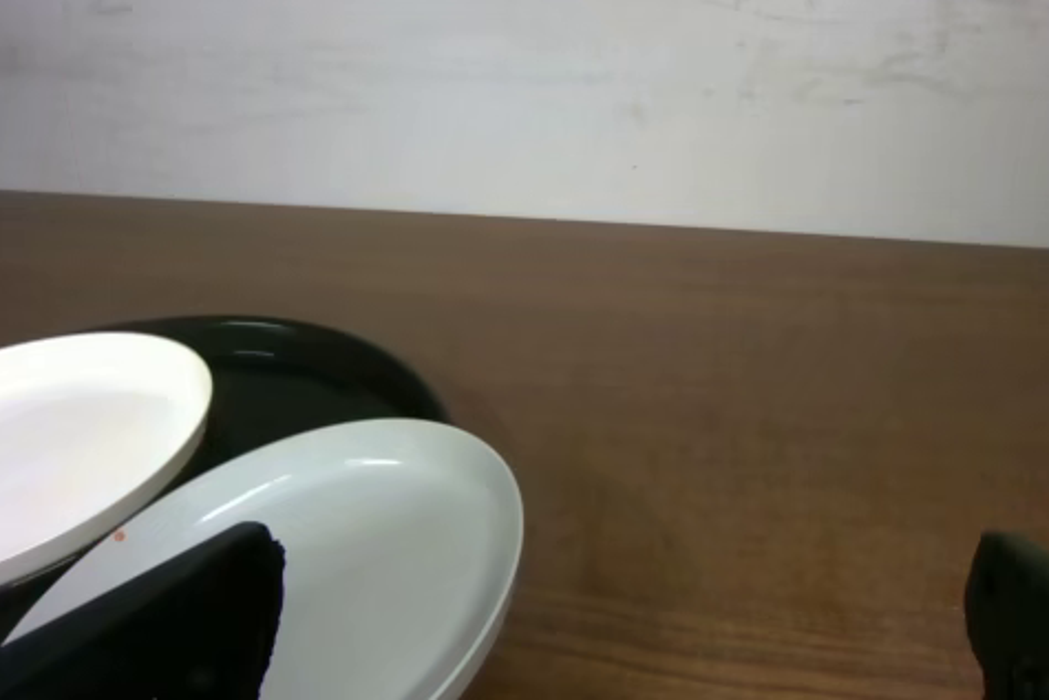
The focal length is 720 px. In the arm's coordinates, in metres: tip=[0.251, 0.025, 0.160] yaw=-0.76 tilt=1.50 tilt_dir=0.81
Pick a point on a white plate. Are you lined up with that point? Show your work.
White plate: pixel (60, 416)
Going straight down, the gripper lands: below the image
Gap right in the image: about -0.314 m
Gap up in the image: about 0.246 m
Image right, in the arm's axes = (cos(yaw), sin(yaw)) = (cos(-0.76), sin(-0.76)) = (0.725, -0.689)
Image up, in the arm's axes = (-sin(yaw), cos(yaw)) = (0.689, 0.725)
Move = gap right * image right + gap up * image up = -0.314 * (0.725, -0.689) + 0.246 * (0.689, 0.725) = (-0.058, 0.395) m
Goal = tip + move = (0.251, 0.025) + (-0.058, 0.395) = (0.193, 0.420) m
Distance to move = sqrt((-0.058)^2 + 0.395^2) = 0.399 m
Lined up (within 0.02 m)? 0.399 >= 0.02, so no
